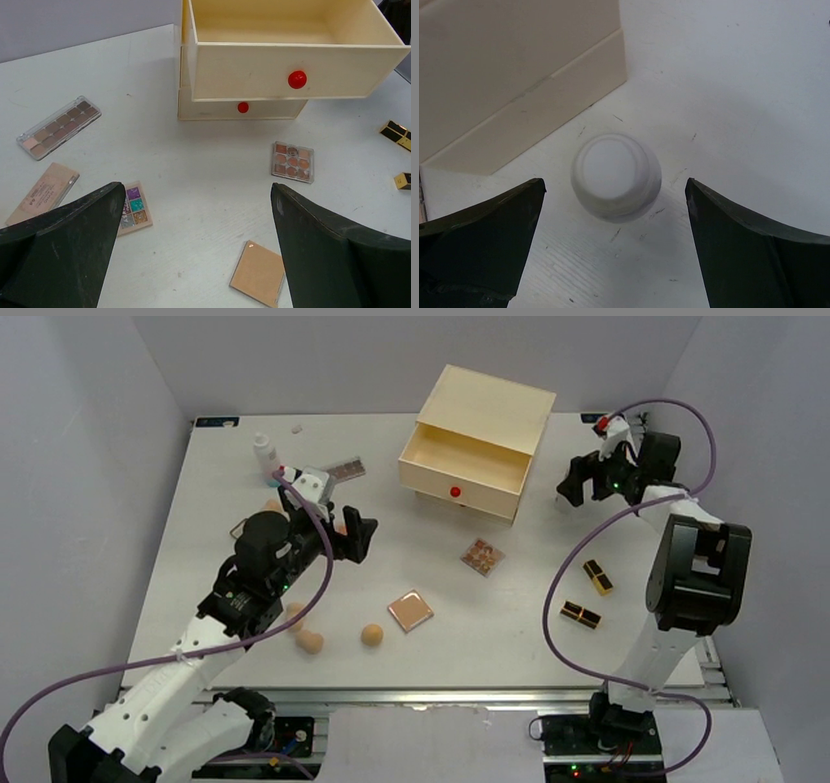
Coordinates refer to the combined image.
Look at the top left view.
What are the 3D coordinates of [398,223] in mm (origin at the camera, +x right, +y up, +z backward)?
(315, -113, -434)

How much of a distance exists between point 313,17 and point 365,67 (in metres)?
0.154

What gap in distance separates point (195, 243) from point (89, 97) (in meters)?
0.323

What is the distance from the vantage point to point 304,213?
99 mm

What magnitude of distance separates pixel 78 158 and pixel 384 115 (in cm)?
59.5

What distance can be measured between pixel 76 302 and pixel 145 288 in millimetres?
278

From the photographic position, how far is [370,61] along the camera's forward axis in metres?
0.286

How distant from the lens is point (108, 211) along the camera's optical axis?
0.418ft

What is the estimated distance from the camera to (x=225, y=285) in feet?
1.177

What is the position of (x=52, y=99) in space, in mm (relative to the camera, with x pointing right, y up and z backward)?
(-275, 99, -486)

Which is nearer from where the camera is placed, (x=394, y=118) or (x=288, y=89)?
(x=288, y=89)

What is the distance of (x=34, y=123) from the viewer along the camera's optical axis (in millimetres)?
455

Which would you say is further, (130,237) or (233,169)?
(233,169)

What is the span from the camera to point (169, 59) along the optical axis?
0.572 m

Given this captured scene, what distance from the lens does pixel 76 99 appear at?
48.7 centimetres

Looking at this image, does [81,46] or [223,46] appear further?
[81,46]

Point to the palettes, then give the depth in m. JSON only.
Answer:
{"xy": [292, 161], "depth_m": 0.467}

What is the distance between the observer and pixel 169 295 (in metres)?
0.346
